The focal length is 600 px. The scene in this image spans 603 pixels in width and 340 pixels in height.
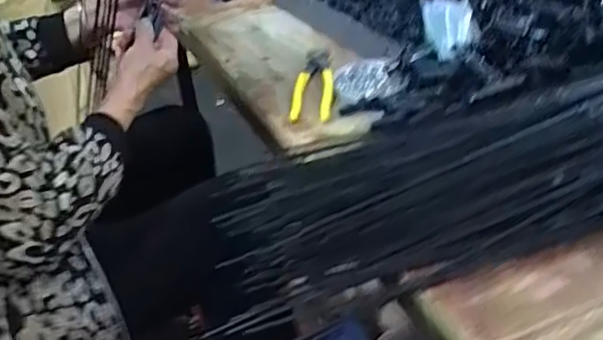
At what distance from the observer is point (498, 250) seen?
0.47m

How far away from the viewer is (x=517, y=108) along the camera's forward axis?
23.23 inches

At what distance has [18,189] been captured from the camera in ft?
1.79

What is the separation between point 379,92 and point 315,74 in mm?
98

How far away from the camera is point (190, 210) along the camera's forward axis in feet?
2.52

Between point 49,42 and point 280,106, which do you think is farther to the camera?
point 49,42

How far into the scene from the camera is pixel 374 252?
47.9cm

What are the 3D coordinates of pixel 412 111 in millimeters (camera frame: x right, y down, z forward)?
(118, -62, 645)

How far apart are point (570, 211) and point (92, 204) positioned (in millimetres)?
454

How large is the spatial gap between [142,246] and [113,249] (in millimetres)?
36

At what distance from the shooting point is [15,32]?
0.86 m

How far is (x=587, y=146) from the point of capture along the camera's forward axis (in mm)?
511

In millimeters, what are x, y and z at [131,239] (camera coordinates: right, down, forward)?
(-216, 88, 766)

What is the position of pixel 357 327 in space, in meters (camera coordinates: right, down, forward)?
(0.099, 0.277, 1.063)

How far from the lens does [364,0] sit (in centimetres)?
89.6

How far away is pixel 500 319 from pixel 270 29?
0.57 meters

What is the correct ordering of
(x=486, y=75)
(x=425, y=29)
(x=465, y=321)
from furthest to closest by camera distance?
1. (x=425, y=29)
2. (x=486, y=75)
3. (x=465, y=321)

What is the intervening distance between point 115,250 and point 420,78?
0.43m

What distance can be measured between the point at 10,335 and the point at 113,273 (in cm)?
16.6

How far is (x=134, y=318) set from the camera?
2.527 ft

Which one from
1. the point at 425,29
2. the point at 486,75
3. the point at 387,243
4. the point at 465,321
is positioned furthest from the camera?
the point at 425,29

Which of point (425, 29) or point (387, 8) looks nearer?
point (425, 29)

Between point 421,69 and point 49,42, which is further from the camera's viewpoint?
point 49,42
